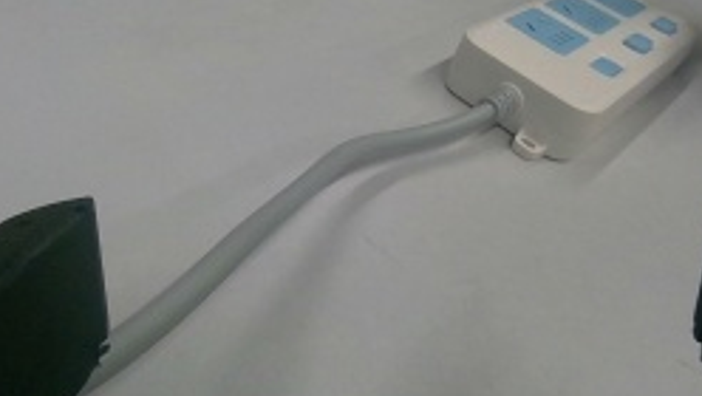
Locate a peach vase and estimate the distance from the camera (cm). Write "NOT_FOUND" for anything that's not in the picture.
NOT_FOUND
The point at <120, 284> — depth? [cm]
roughly 17.7 cm
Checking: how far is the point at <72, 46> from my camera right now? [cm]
roughly 24.9 cm
